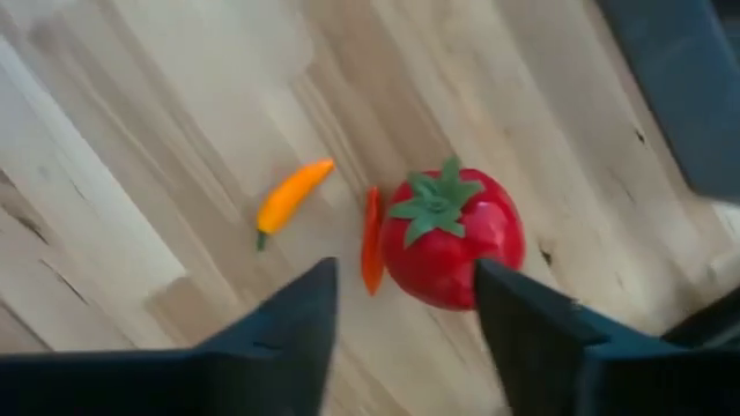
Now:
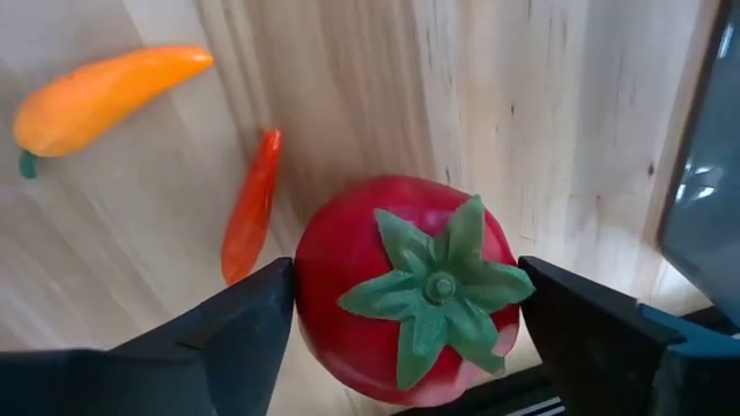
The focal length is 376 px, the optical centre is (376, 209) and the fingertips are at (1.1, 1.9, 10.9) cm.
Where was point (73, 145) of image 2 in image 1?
[280, 224]
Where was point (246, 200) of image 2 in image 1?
[368, 234]
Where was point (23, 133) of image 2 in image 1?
[262, 221]
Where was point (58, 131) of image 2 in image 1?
[275, 216]
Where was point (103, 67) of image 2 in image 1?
[287, 182]
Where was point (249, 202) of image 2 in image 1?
[370, 234]
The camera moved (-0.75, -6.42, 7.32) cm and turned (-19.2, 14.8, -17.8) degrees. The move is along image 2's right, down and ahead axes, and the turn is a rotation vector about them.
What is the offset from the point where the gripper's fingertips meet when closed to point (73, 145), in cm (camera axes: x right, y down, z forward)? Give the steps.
In image 1: (280, 224)
Lens distortion: small
Without the rotation = (280, 224) rotated by (19.2, -14.8, 17.8) degrees = (179, 37)
Shift in y = 37 − 145 = -108 px
Pixels from centre = 37 − 209 = -172 px
Depth = (focal length × move down − pixels from centre × move ahead) / shift = (376 × (-6.42) − (-172) × 7.32) / (-108) = (-2413.92 − (-1259.04)) / (-108) = -1154.88 / (-108) = 10.7 cm
Right of the camera ≈ -8.8 cm
Down from the camera ≈ -1.9 cm
Offset = (right, down, depth) − fingertips = (-8.8, -1.9, 10.7) − (1.1, 1.9, 10.9) = (-9.9, -3.8, -0.2) cm
Between the fingers? no
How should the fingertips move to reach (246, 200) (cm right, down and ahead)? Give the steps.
In image 1: (368, 234)
Lens distortion: small
Without the rotation = (368, 234) rotated by (19.2, -14.8, 17.8) degrees = (279, 85)
Shift in y = 85 − 200 = -115 px
Pixels from centre = 85 − 209 = -124 px
Depth = (focal length × move down − pixels from centre × move ahead) / shift = (376 × (-6.42) − (-124) × 7.32) / (-115) = (-2413.92 − (-907.68)) / (-115) = -1506.24 / (-115) = 13.1 cm
Right of the camera = (x − centre x) × depth / focal length = (246 − 376) × 13.1 / 376 = -4.5 cm
Down from the camera = (y − centre y) × depth / focal length = (200 − 209) × 13.1 / 376 = -0.3 cm
Offset = (right, down, depth) − fingertips = (-4.5, -0.3, 13.1) − (1.1, 1.9, 10.9) = (-5.6, -2.2, 2.2) cm
Between the fingers? no
